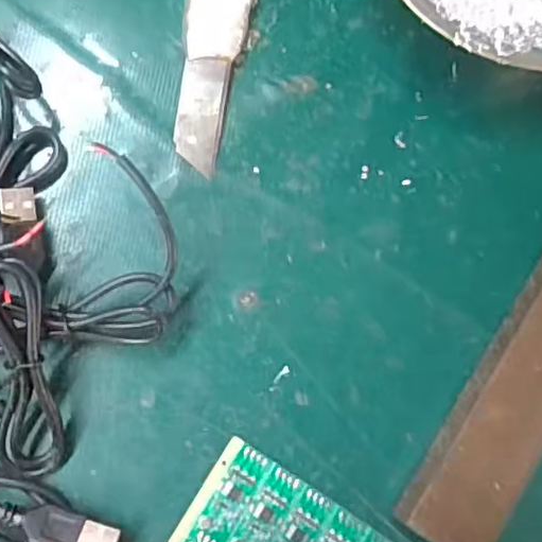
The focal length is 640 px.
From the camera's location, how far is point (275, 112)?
250 mm

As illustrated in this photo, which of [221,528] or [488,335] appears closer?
[221,528]

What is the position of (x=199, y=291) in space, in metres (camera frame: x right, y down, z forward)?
(-0.027, 0.007, 0.240)

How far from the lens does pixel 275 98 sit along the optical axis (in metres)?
0.251

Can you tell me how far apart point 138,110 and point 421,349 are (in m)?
0.143

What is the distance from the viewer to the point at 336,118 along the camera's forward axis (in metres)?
0.255

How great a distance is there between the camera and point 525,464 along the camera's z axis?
9.32 inches

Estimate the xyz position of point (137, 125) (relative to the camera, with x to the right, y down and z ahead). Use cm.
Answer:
(-5.2, -5.7, 24.1)

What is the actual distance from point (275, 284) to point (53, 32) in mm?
132

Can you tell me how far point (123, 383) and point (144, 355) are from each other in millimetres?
12

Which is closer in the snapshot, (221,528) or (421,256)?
(221,528)

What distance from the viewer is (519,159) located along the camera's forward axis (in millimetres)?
265

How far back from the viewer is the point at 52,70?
0.238 meters

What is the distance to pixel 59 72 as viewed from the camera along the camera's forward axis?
0.783 ft

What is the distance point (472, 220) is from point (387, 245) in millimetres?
37

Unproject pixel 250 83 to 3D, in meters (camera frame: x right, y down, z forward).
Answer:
(-0.008, -0.075, 0.249)

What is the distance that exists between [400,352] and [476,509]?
5.8 centimetres

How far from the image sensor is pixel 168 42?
0.245 metres

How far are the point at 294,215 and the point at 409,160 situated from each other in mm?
53

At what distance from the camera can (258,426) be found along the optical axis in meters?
0.239
